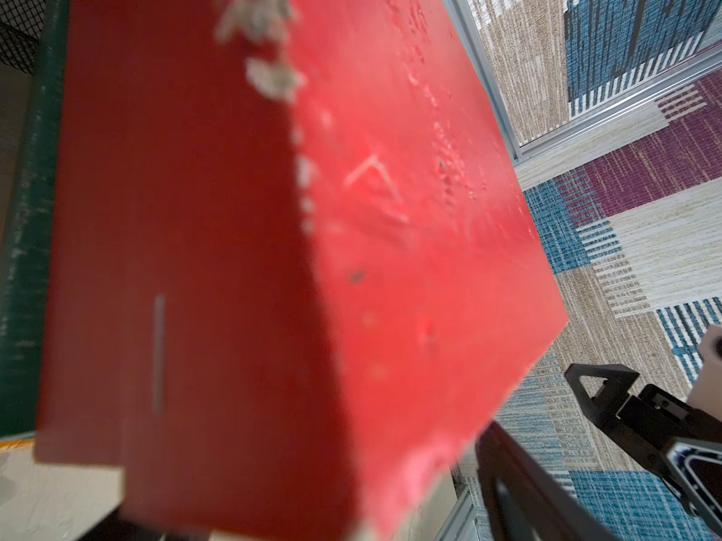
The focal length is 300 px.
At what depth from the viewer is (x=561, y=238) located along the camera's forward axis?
733mm

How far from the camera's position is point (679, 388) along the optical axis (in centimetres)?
60.1

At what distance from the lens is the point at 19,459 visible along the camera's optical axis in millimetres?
230

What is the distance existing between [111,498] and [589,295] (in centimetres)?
86.4

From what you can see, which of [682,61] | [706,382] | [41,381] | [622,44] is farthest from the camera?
[682,61]

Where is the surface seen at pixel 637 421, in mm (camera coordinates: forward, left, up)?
(311, -276, -141)

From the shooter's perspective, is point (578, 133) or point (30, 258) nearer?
point (30, 258)

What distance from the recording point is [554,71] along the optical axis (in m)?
0.543

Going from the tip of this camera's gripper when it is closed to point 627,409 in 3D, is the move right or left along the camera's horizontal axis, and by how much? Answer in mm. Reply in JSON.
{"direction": "right", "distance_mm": 274}

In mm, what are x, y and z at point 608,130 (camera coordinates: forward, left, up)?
(685, -557, 295)

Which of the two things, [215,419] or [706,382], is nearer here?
[215,419]

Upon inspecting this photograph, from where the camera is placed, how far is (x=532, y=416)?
29.70 inches

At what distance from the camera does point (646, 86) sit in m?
0.624

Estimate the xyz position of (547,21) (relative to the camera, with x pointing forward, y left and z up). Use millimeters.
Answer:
(447, -277, 347)

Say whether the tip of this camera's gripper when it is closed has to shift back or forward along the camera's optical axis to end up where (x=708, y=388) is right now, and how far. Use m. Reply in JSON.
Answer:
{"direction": "forward", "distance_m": 0.181}

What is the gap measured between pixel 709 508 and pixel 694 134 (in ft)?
2.272

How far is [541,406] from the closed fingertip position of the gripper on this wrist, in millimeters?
821

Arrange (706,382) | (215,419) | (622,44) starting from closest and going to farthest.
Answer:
1. (215,419)
2. (706,382)
3. (622,44)

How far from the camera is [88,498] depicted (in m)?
0.253

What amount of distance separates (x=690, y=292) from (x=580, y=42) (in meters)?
0.489

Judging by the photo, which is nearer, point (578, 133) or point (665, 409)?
point (665, 409)

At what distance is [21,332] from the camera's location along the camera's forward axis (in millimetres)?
91

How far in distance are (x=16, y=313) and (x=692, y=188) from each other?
0.925m

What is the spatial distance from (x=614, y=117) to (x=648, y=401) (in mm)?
636

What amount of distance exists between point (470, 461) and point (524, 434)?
0.497 feet

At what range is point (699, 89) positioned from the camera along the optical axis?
1.974 feet

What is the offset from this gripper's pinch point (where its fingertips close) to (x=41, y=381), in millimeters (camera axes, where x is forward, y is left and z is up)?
(-6, 95, 17)
